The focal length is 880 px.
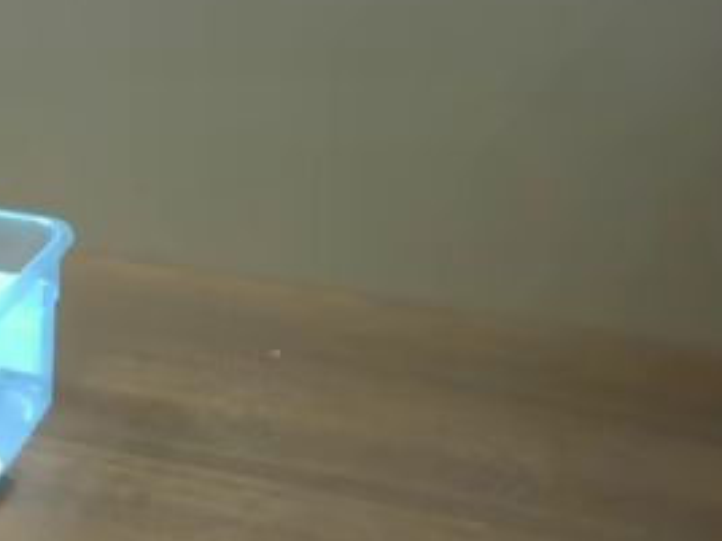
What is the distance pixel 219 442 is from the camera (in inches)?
17.62

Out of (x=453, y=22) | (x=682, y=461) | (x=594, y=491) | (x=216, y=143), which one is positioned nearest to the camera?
(x=594, y=491)

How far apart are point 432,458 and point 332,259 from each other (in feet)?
0.690

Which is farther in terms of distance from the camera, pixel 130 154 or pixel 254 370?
pixel 130 154

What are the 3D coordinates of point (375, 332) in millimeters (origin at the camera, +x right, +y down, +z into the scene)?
(9, 42, 592)

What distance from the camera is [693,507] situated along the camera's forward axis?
46.3 cm

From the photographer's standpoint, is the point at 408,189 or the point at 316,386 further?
the point at 408,189

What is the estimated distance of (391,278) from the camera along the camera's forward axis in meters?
0.638

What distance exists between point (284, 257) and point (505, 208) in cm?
15.9

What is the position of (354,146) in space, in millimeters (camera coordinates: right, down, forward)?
(-6, -84, 602)

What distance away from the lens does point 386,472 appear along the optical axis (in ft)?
1.465

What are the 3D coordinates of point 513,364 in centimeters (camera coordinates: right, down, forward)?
(9.8, 6.2, 58.1)

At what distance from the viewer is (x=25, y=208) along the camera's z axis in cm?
63.1

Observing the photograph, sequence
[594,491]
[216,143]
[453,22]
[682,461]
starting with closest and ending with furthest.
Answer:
[594,491] → [682,461] → [453,22] → [216,143]

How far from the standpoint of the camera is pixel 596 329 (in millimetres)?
647

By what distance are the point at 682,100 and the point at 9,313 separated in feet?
1.423

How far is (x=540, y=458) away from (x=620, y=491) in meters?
0.043

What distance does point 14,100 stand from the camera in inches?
23.60

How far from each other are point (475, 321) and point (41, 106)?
34.1cm

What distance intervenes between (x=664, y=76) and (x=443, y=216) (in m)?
0.163

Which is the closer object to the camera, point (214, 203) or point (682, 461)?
point (682, 461)

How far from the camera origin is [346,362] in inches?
21.49

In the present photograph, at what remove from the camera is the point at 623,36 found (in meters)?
0.567
